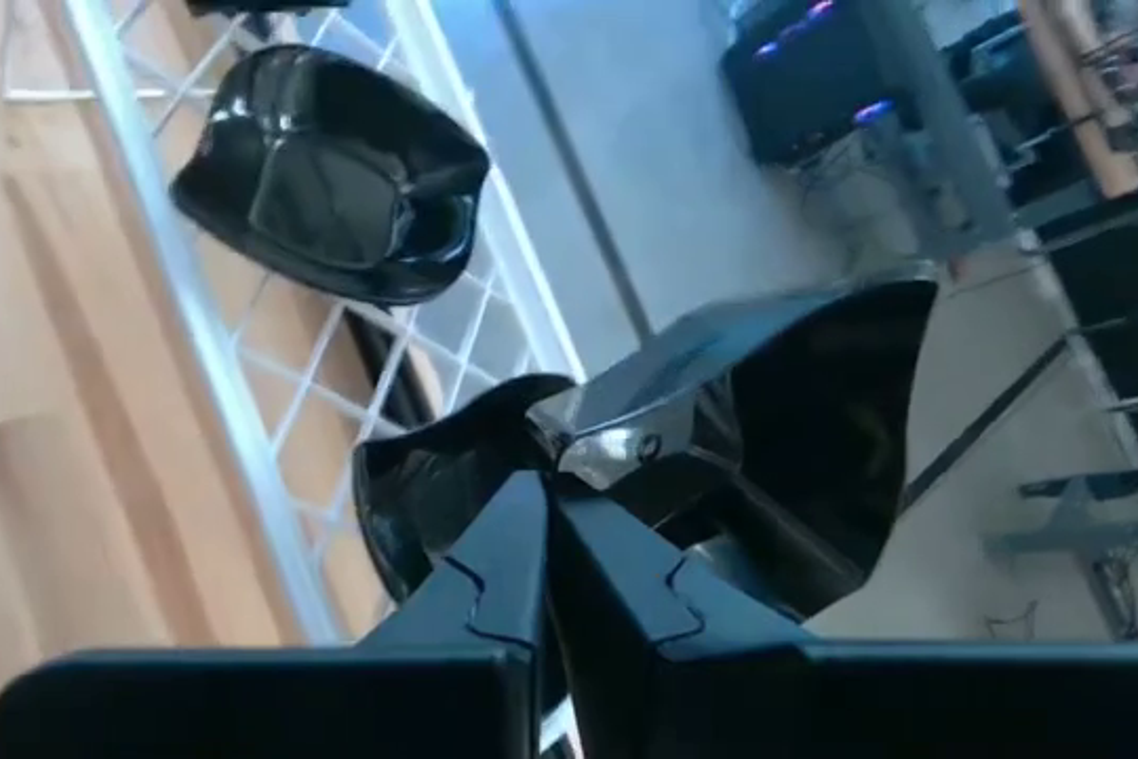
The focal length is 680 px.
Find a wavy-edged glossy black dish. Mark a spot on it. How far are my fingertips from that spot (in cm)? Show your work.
Where the fingertips would meet: at (551, 495), depth ≈ 10.9 cm
Wavy-edged glossy black dish: at (331, 178), depth ≈ 21.4 cm
Forward = object depth − fingertip depth = 21.4 − 10.9 = 10.5 cm
Right of the fingertips ≈ -5.9 cm
Down from the fingertips ≈ -8.2 cm
Distance = √(forward² + right² + down²) = √(10.5² + (-5.9)² + (-8.2)²) = 14.6 cm
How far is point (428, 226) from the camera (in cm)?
22.8
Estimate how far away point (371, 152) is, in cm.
22.6
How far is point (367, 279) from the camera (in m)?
0.209
